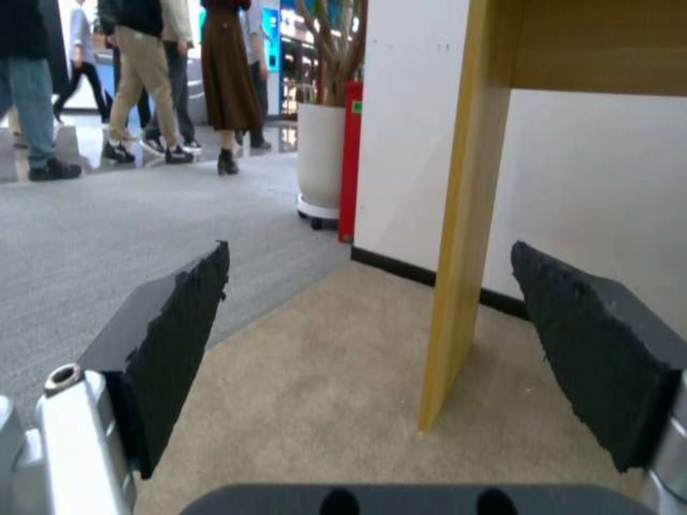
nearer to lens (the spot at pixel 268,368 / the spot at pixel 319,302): The spot at pixel 268,368
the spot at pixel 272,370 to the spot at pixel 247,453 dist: 213 millimeters
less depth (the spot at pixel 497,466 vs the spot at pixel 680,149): The spot at pixel 497,466
